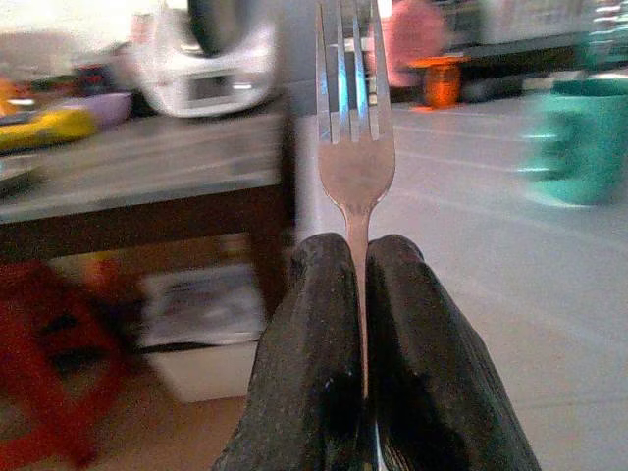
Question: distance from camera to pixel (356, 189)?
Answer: I'd estimate 11.6 centimetres.

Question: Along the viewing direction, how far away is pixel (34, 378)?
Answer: Depth: 86.7 centimetres.

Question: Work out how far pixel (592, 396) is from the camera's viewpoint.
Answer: Close to 18.3 centimetres.

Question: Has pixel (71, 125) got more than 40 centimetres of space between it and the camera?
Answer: yes

